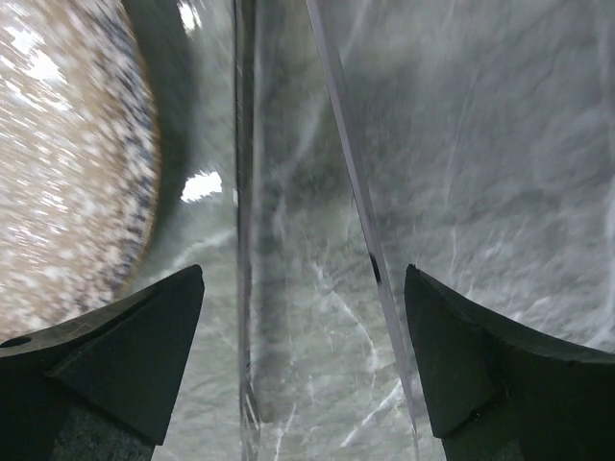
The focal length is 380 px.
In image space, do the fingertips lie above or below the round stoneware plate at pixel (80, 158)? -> below
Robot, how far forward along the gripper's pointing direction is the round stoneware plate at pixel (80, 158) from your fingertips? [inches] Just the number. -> 1.2
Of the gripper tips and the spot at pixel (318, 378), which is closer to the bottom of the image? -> the spot at pixel (318, 378)
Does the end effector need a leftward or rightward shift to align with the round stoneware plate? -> left
